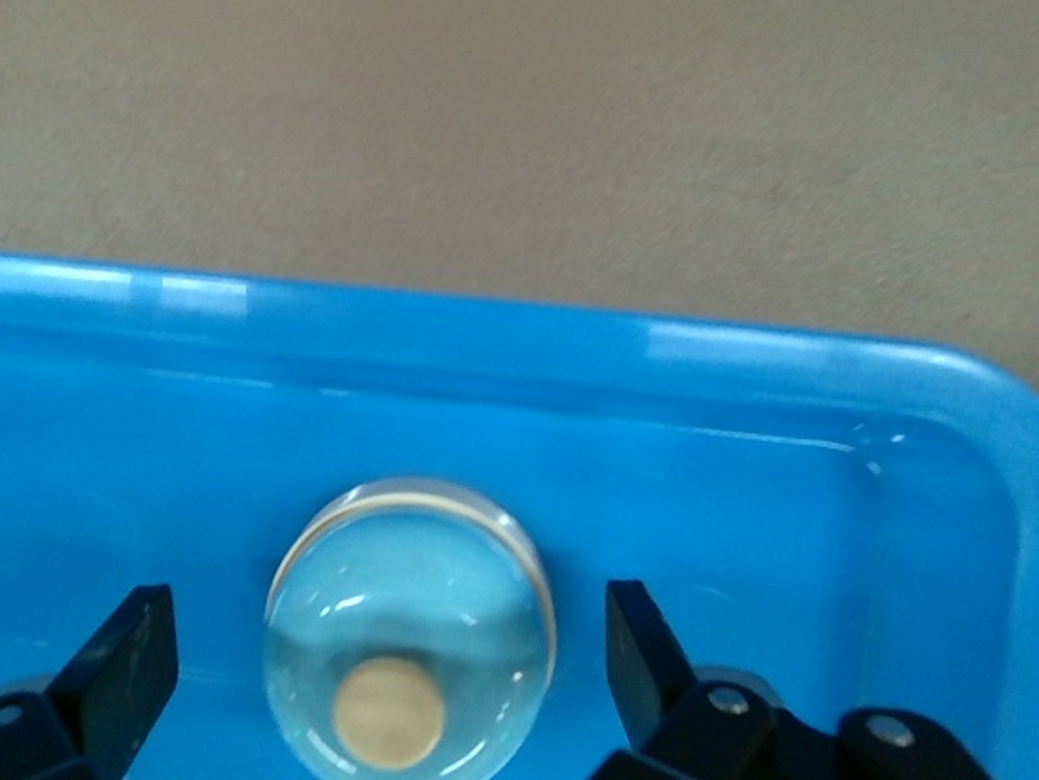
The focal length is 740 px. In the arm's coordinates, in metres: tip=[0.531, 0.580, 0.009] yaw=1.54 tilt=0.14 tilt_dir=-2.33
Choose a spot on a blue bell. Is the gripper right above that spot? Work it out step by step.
Blue bell: pixel (411, 648)
Spot straight below the gripper: (389, 595)
Gap right in the picture ≈ 0.009 m
Gap up in the picture ≈ 0.000 m
Picture right, in the arm's axes = (cos(yaw), sin(yaw)) = (cos(1.54), sin(1.54)) = (0.031, 1.000)
Picture up, in the arm's axes = (-sin(yaw), cos(yaw)) = (-1.000, 0.031)
Move = gap right × picture right + gap up × picture up = 0.009 × (0.031, 1.000) + 0.000 × (-1.000, 0.031) = (0.000, 0.009) m
Target = tip + move = (0.531, 0.580) + (0.000, 0.009) = (0.531, 0.589) m
Distance to move = √(0.000² + 0.009²) = 0.009 m
Lined up (within 0.02 m)? 0.009 < 0.02, so yes
